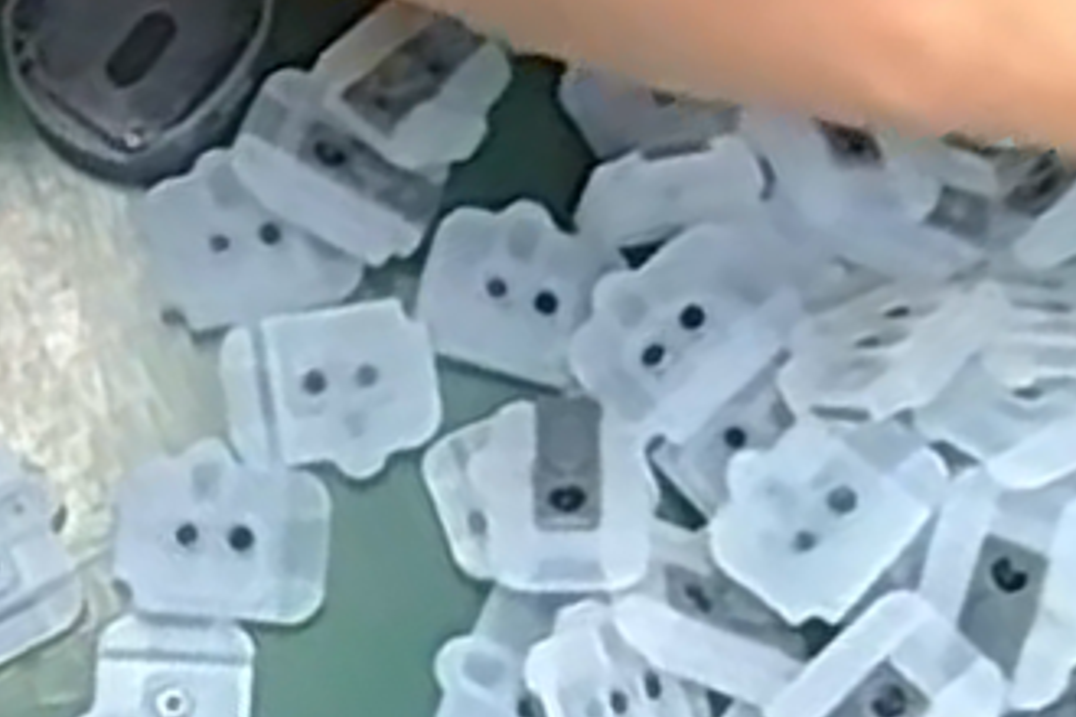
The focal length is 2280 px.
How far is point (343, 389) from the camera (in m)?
0.231
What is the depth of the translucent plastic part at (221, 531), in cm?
22.8
